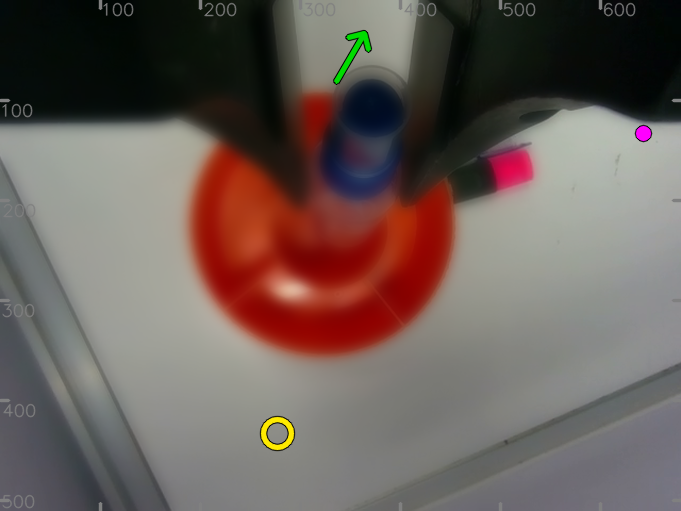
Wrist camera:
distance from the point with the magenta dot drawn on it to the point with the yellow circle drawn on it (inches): 15.6
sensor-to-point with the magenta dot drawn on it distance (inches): 13.7
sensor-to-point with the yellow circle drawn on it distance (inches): 13.7
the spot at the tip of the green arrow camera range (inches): 12.6
